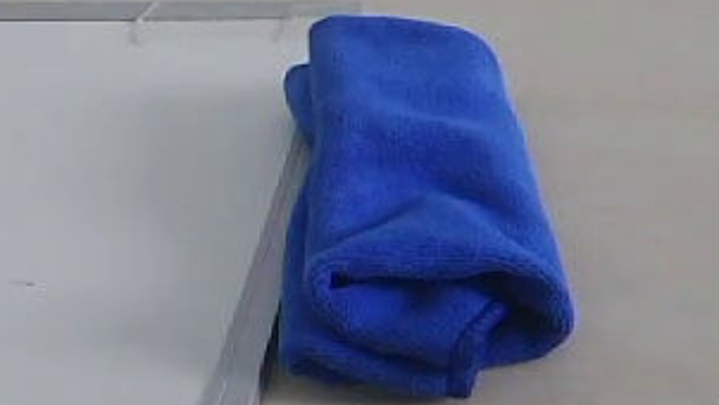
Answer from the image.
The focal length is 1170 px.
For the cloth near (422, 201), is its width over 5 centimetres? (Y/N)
Y
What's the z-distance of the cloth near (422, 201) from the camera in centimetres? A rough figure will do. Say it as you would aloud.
Thirty-seven centimetres
